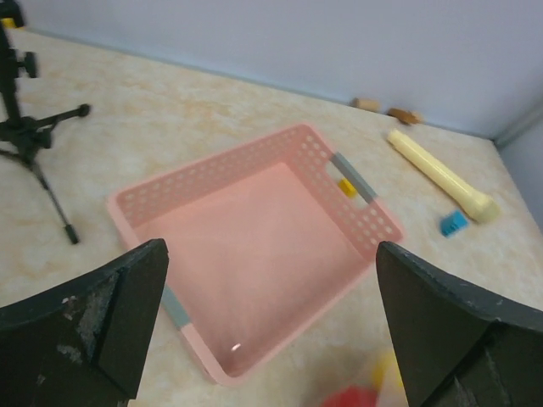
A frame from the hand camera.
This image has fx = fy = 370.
Q: What is the Euclidean distance between the surface at (146, 233) and the surface at (254, 98)?
A: ~12.4 in
Q: Out of the surface at (479, 175) and the surface at (239, 309), which one is the farther away?
A: the surface at (479, 175)
Q: How far is the surface at (479, 175) to the surface at (239, 309)?
A: ~23.6 in
Q: I want the one farther from the camera, the surface at (246, 309) or the surface at (254, 98).
A: the surface at (254, 98)
Q: Which is farther away in this picture, the surface at (64, 219) or the surface at (277, 75)?
A: the surface at (277, 75)
